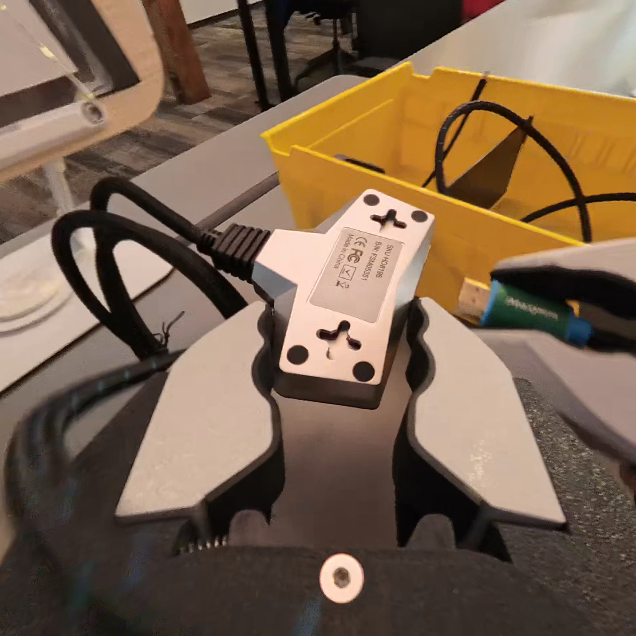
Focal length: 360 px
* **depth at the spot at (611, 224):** 314 millimeters
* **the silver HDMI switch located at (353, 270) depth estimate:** 136 millimeters
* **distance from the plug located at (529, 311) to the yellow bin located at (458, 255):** 126 millimeters
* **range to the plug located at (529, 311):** 112 millimeters
